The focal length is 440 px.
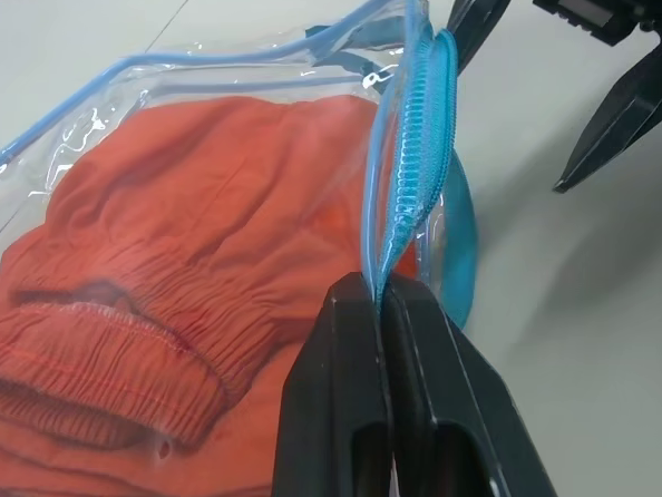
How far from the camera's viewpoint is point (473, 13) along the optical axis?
16.0cm

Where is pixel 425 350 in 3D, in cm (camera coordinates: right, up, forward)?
(1.4, -1.5, 6.4)

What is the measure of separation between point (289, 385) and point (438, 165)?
57 mm

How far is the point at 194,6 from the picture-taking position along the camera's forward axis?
0.35 m

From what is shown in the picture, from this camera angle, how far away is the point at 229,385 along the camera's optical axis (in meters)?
0.11

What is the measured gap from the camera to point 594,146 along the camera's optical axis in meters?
0.13

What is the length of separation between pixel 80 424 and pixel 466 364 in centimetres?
10.3

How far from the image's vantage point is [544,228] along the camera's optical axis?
19.1cm

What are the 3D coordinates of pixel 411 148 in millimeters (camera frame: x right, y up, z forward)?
(18, 22, 97)

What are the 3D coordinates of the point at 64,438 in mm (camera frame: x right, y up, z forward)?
(-71, -51, 113)

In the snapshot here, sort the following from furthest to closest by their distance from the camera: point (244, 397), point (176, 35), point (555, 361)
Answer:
point (176, 35) → point (555, 361) → point (244, 397)

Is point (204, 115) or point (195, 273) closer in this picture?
point (195, 273)

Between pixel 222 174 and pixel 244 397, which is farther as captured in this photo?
pixel 222 174

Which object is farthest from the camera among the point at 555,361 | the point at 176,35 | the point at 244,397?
the point at 176,35

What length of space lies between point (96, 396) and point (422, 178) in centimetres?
9.8

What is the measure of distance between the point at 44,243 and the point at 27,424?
0.218 ft

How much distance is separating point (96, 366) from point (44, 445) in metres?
0.03

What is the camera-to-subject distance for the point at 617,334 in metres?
0.16

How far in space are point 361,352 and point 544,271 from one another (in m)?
0.14

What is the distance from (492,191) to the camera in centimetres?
20.5

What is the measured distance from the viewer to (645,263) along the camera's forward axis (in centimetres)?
17.7

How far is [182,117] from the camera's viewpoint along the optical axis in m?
0.18

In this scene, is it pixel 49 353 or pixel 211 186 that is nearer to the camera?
pixel 49 353
